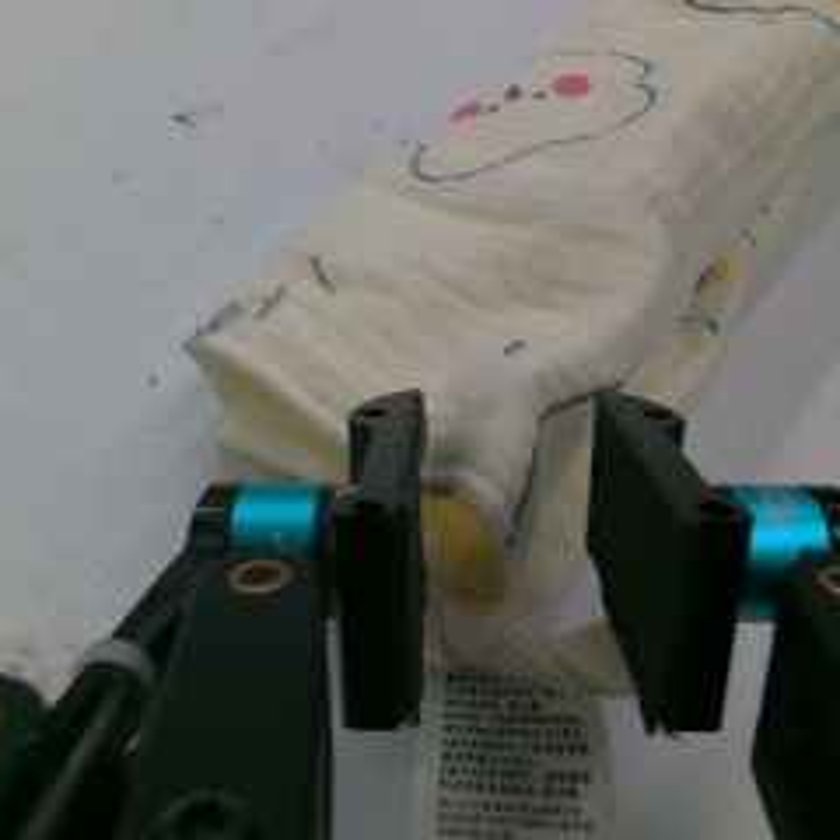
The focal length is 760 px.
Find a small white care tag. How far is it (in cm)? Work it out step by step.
Location: (512, 778)
Edge pixels: (418, 754), (607, 754)
Span in pixels = 607 - 418 = 189 px
Actual span: about 2.9 cm
Distance = focal length * actual span / span in pixels = 760 * 2.9 / 189 = 11.7 cm
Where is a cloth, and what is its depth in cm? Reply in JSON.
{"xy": [519, 278], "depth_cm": 12.5}
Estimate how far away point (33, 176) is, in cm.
18.7
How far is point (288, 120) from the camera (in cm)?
20.4
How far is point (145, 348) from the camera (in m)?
0.158
